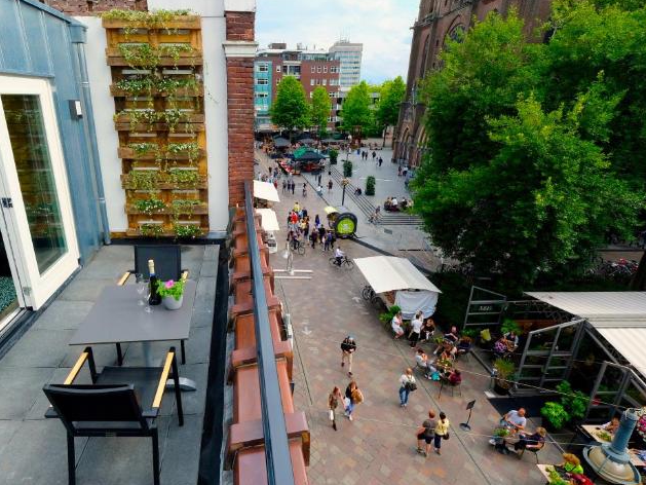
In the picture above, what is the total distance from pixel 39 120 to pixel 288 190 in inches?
853

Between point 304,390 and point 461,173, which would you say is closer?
point 304,390

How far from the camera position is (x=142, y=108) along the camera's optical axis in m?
4.65

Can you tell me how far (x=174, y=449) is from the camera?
2.18 meters

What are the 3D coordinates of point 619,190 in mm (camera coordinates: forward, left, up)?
(10560, -6850, 1313)

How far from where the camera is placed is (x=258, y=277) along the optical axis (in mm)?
2191

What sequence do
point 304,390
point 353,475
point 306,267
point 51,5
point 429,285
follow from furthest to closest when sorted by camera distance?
1. point 306,267
2. point 429,285
3. point 304,390
4. point 353,475
5. point 51,5

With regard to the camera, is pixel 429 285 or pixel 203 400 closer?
pixel 203 400

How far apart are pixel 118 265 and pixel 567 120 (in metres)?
11.0

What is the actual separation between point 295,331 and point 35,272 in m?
8.41

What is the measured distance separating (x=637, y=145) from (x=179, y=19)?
12.9 metres

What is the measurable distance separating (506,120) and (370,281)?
5.58 metres

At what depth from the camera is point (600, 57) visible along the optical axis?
37.5 feet

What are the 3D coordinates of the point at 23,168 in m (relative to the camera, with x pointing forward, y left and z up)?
(3.16, 3.10, 0.77)

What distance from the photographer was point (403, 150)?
118ft

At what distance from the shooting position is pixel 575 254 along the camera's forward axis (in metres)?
11.5

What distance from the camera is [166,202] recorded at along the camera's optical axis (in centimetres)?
519

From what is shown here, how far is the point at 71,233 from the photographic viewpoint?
4.05 metres

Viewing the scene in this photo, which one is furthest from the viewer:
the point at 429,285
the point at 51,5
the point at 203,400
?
the point at 429,285

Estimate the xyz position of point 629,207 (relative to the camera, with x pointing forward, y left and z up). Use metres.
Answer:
(10.84, -7.20, 0.94)

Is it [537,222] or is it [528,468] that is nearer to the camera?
[528,468]

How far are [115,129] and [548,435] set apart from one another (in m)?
10.4

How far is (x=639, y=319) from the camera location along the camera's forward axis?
978cm
